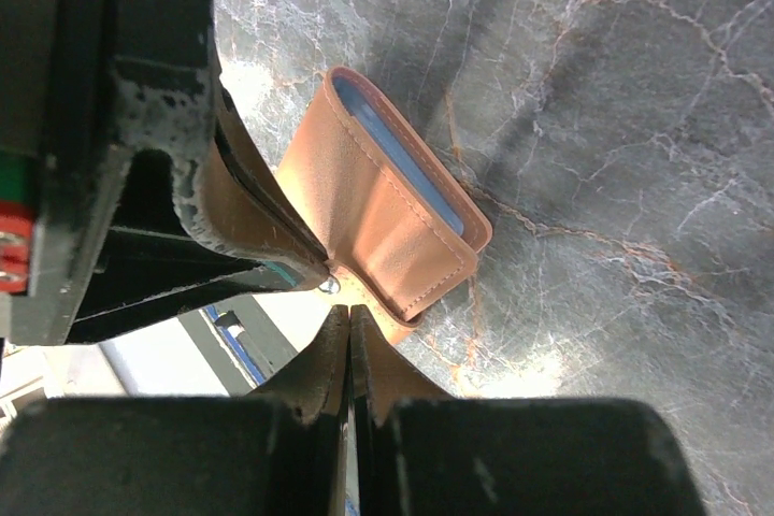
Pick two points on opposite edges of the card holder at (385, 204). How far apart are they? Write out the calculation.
Physical size ≈ 7.4 cm
Edges: (300, 124), (441, 296)
Size in pixels = sqrt((441 - 300)^2 + (296 - 124)^2) = 222 px
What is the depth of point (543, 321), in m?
0.14
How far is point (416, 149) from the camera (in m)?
0.14
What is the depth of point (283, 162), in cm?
17.2
